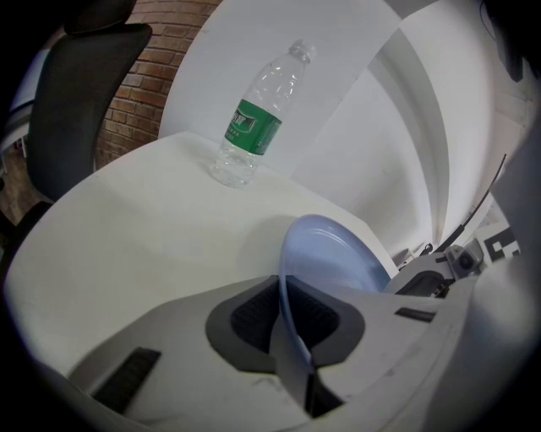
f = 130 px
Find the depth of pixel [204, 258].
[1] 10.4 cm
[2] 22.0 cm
[1]
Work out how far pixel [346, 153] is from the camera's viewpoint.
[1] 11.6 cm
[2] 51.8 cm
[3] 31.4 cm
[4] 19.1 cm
[2]
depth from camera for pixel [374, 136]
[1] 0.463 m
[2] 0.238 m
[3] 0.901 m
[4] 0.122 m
[1]
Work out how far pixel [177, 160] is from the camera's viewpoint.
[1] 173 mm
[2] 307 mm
[1]
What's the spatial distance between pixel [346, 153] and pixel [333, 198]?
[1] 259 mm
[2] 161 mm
[1]
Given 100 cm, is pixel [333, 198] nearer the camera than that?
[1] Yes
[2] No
[1]
